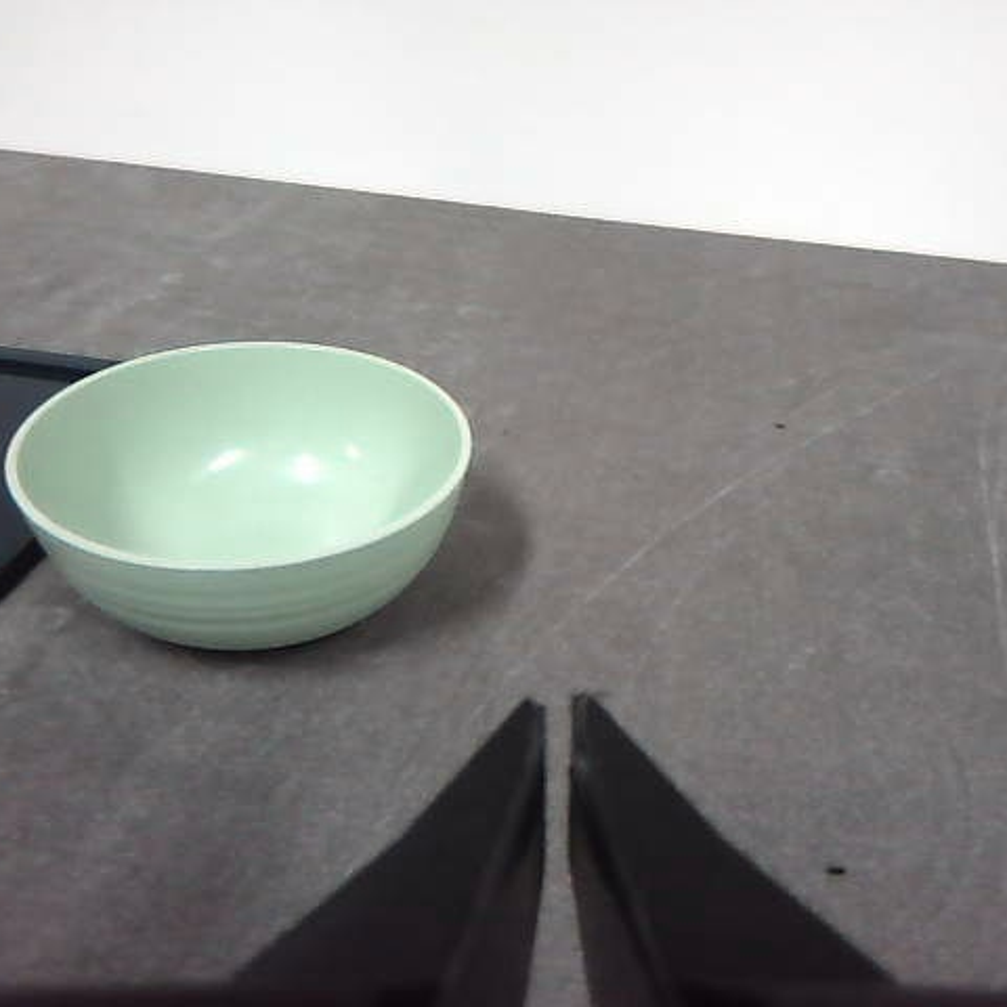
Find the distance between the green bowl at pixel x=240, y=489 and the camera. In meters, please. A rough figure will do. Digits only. 0.36
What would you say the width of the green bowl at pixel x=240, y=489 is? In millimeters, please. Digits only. 121
